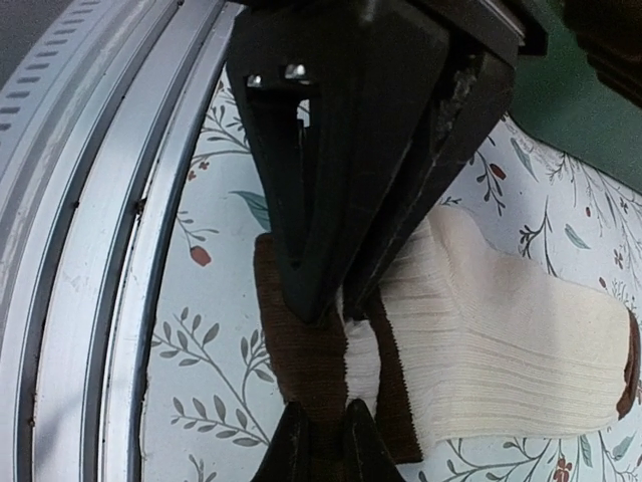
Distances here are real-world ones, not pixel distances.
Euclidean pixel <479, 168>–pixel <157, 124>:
0.160 m.
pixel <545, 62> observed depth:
0.147 m.
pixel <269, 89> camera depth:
0.086 m.
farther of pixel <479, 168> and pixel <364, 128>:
Pixel <479, 168>.
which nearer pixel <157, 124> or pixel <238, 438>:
Pixel <238, 438>.
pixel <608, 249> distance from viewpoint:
0.174 m.
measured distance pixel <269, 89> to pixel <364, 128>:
0.043 m.
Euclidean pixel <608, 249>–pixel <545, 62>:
0.128 m.
